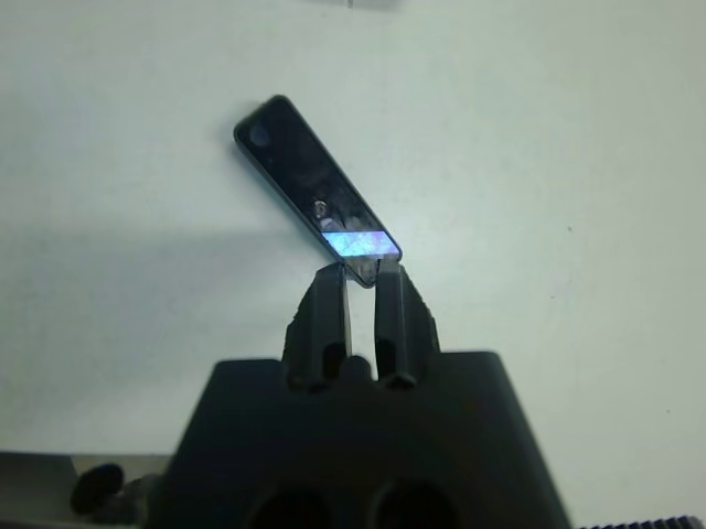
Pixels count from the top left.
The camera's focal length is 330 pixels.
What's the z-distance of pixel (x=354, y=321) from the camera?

17.8 cm

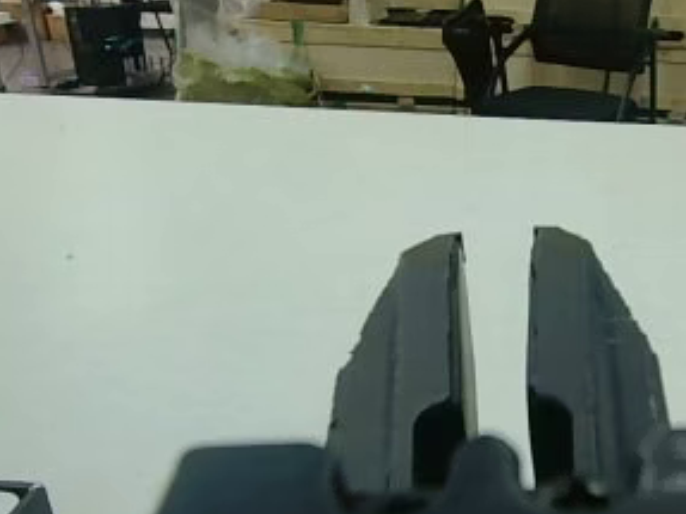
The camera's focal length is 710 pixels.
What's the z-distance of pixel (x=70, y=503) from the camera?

21.8 cm

